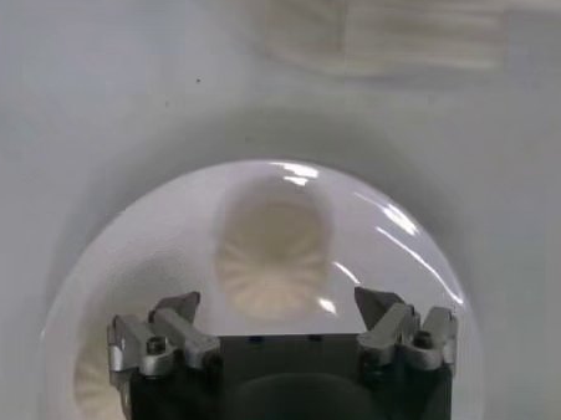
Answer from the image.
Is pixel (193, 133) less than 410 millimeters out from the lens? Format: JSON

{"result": true}

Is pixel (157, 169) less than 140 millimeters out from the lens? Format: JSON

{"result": false}

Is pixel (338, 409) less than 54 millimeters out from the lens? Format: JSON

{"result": false}

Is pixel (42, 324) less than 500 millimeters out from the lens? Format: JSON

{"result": true}

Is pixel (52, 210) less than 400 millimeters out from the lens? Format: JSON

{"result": true}

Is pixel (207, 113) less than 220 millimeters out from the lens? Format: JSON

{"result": false}

